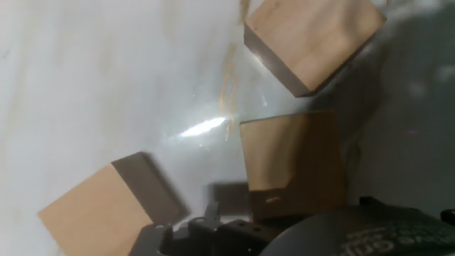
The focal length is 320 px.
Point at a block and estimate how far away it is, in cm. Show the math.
Pixel: (289, 142)
Edges: (286, 116), (301, 214)
Span in pixels = √((301 - 286)² + (214 - 116)²) = 99 px
Physical span ≈ 6.1 cm
Depth = focal length × physical span / span in pixels = 320 × 6.1 / 99 = 19.7 cm
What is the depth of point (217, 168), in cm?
25.8
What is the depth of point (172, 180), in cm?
26.0
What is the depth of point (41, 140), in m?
0.263
